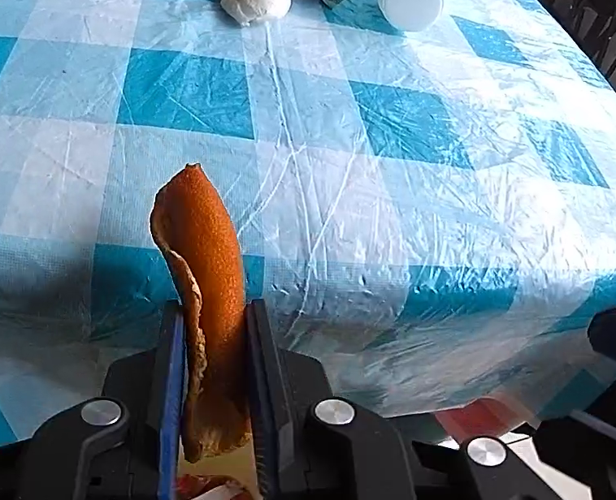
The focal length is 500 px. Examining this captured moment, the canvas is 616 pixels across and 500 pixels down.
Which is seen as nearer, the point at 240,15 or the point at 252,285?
the point at 252,285

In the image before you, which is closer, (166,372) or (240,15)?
(166,372)

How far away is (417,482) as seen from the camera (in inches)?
2.96

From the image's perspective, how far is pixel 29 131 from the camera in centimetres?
16.2

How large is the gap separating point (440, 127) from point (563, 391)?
9.31 inches

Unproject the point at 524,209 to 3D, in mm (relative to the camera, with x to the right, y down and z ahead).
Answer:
(105, -17, 225)

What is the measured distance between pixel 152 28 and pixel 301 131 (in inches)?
3.73

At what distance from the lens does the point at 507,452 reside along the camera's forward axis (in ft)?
0.240

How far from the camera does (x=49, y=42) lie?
0.636 ft

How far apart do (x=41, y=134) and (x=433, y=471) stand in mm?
168

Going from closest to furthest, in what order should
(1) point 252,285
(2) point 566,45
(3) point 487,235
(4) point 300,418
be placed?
(4) point 300,418
(1) point 252,285
(3) point 487,235
(2) point 566,45

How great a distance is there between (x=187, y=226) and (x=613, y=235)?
0.230m

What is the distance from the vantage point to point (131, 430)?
80 millimetres

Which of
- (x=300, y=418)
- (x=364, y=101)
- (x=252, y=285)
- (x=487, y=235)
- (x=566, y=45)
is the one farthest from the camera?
(x=566, y=45)

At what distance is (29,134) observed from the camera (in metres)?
0.161

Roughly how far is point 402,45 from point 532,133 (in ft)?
0.312

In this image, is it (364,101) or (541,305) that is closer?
(541,305)

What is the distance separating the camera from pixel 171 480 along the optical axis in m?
0.073

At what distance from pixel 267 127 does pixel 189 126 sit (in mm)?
33

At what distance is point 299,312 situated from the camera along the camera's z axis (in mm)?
171

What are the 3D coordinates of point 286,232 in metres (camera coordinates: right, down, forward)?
(-0.007, -0.006, 0.173)

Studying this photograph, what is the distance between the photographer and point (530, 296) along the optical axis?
20.5cm

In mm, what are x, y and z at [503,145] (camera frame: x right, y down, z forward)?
(107, -52, 252)
